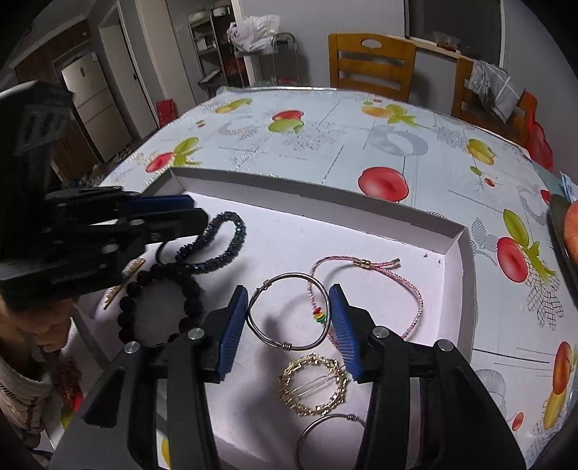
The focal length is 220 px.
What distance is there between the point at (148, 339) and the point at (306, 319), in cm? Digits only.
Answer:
12.6
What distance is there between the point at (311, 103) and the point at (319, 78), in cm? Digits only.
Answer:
93.1
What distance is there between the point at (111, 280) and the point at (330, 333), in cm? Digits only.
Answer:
12.8
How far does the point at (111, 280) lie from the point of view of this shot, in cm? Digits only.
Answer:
7.6
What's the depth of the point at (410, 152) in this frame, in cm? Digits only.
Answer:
24.5
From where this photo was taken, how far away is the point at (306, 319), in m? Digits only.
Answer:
0.141
